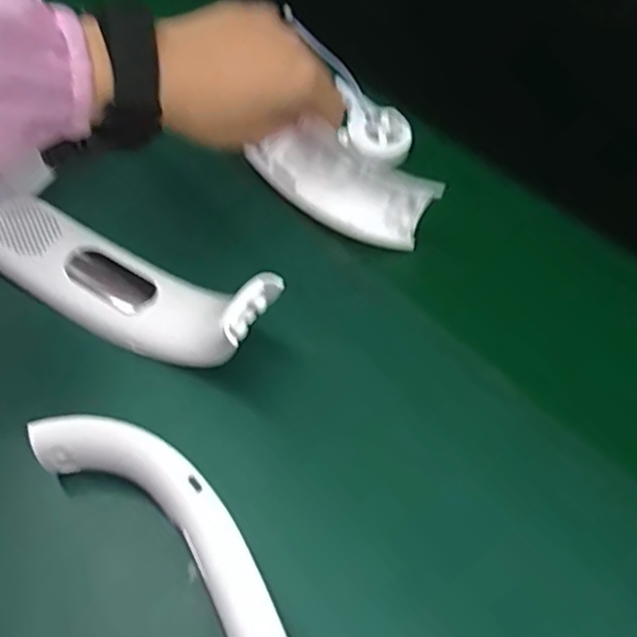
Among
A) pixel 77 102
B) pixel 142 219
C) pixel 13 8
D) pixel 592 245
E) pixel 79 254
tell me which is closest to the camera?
pixel 13 8

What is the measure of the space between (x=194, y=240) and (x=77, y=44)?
172mm

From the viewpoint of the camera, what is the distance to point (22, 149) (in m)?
0.283

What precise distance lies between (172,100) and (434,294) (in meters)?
0.523

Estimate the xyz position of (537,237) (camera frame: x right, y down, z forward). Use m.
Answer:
(0.255, -0.096, 0.780)

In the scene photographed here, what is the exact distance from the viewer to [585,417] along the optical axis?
0.758m

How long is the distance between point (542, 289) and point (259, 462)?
1.520ft

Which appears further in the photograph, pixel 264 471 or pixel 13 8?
pixel 264 471

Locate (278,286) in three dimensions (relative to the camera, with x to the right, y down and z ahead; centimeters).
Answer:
(-2.1, -1.6, 31.6)

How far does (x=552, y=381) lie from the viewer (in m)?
0.771

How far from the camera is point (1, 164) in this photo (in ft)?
0.932

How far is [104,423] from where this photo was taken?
0.289m

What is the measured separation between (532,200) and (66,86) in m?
0.628

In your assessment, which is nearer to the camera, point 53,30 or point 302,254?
point 53,30

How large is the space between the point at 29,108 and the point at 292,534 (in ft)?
1.053

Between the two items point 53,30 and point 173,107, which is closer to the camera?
point 53,30

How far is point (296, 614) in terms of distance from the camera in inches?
17.27

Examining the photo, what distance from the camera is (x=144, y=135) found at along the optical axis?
1.206ft

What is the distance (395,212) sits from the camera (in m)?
0.400

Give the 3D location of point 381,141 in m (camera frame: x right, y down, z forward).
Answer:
(0.042, -0.123, 0.447)

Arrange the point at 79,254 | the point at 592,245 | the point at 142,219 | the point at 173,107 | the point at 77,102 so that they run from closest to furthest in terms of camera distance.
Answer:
the point at 77,102 < the point at 173,107 < the point at 79,254 < the point at 142,219 < the point at 592,245

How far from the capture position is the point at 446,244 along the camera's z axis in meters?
0.782

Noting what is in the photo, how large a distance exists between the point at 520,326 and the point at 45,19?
641 mm
